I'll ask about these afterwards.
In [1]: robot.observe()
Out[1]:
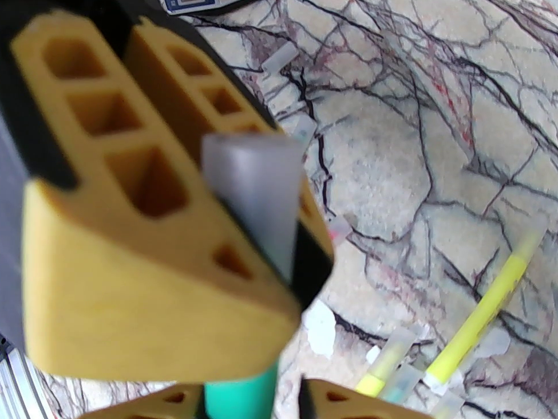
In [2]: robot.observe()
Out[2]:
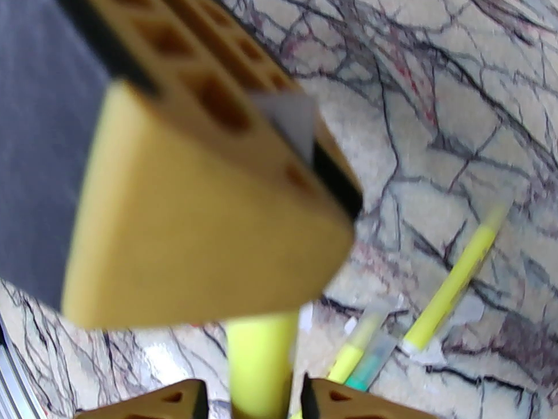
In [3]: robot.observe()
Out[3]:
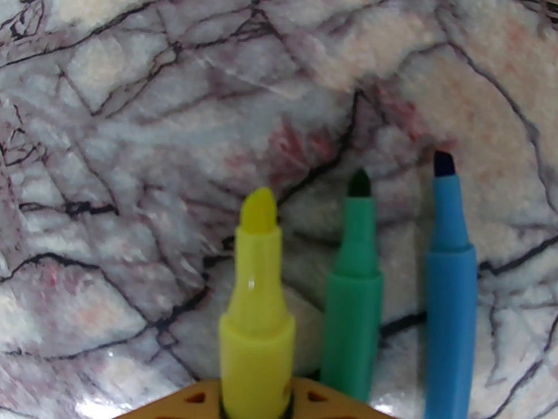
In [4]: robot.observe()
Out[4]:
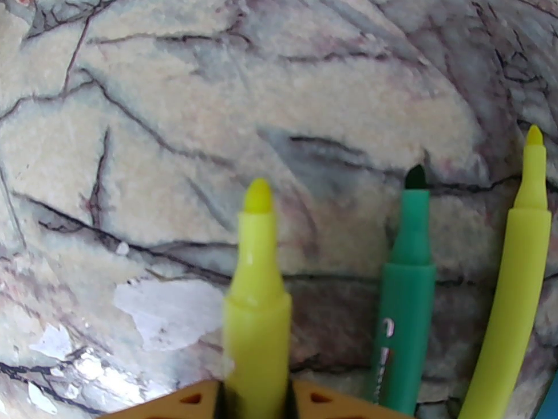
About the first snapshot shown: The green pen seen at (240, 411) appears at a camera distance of 66 mm.
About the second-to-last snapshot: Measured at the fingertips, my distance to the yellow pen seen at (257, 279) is 33 mm.
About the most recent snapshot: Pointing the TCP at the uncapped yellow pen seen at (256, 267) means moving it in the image up.
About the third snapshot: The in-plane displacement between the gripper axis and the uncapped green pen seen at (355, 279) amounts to 21 mm right and 21 mm up.
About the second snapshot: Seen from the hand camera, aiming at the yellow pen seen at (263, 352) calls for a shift up.
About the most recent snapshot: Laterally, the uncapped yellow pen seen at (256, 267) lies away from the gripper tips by 3 mm left.
